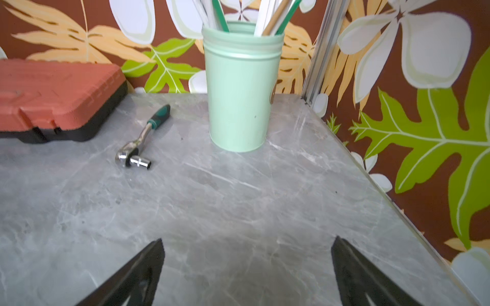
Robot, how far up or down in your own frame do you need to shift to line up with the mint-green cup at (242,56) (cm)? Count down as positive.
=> -9.2
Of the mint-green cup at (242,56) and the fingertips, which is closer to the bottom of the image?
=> the fingertips
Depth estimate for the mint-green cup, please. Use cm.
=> 19.3
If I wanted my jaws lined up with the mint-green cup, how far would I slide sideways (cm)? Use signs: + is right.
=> -0.3
